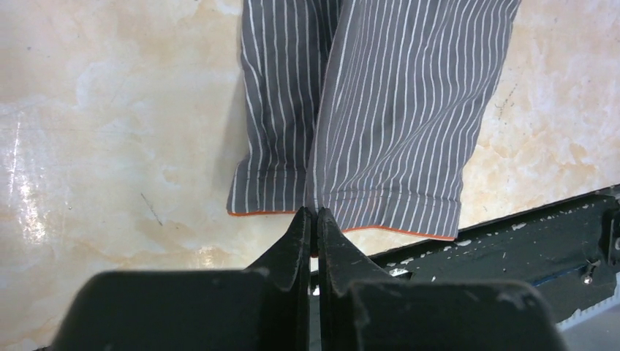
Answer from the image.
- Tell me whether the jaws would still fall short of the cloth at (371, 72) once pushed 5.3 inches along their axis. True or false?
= false
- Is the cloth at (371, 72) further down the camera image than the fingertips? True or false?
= false
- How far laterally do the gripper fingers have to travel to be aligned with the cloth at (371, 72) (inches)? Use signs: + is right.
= 1.3
